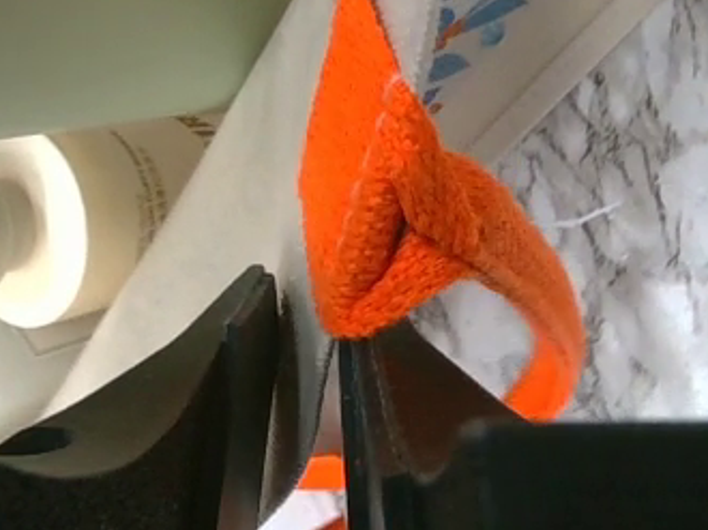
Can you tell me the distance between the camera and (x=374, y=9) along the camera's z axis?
0.356 feet

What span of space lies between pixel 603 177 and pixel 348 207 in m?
0.22

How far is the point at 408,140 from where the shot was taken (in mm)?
102

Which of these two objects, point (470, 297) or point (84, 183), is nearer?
point (84, 183)

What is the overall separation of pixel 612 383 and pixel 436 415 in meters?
0.25

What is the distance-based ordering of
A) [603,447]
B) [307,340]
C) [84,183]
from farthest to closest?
[84,183] → [307,340] → [603,447]

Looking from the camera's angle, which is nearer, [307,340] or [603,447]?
[603,447]

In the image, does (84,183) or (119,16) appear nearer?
(119,16)

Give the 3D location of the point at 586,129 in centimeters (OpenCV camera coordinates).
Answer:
(8.4, -4.9, 30.1)

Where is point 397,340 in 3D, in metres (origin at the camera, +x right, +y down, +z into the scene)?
(0.005, 0.009, 0.107)

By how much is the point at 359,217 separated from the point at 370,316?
1.3cm

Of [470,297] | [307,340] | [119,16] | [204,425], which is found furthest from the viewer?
[470,297]

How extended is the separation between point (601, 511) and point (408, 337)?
2.96 inches

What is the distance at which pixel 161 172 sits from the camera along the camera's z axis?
0.934 ft

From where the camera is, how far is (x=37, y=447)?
0.243ft

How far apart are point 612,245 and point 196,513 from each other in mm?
252

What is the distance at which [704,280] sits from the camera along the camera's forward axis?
0.29 meters

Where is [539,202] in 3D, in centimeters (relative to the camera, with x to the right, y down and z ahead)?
(6.9, -2.4, 31.5)

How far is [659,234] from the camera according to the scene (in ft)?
0.97

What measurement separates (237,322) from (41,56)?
0.07 m

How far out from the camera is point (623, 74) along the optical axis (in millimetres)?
291

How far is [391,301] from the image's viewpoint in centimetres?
10.8

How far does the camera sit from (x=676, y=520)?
3.3cm
